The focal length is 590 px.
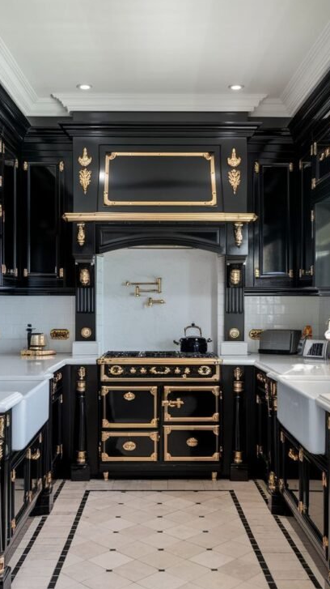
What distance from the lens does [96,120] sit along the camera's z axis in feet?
14.4

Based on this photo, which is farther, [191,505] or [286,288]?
[286,288]

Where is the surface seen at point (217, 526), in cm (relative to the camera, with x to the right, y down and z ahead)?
(31, 136, 335)

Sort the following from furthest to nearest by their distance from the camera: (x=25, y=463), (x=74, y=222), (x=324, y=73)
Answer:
(x=74, y=222)
(x=324, y=73)
(x=25, y=463)

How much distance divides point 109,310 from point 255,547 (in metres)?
2.39

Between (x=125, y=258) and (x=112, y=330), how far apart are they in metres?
0.61

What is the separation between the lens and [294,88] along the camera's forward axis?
413 centimetres

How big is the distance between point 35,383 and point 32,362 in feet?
2.53

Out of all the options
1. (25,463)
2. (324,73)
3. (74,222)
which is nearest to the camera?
(25,463)

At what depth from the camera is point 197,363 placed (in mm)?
4287

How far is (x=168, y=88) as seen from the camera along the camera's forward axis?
4.20 meters

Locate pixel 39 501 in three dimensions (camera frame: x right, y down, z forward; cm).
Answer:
(-78, 129, 356)

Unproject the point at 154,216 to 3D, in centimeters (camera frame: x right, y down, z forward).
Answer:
(-8, -56, 429)

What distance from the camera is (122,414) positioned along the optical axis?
4295 mm

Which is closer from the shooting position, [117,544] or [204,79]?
[117,544]

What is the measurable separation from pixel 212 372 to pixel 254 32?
7.33 ft

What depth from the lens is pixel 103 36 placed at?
3397 millimetres

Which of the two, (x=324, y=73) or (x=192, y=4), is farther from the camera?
(x=324, y=73)

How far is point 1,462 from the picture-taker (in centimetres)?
250

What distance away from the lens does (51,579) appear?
105 inches

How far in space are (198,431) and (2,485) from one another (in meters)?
2.03

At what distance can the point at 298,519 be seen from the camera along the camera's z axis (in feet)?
9.75

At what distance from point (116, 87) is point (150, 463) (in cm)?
270
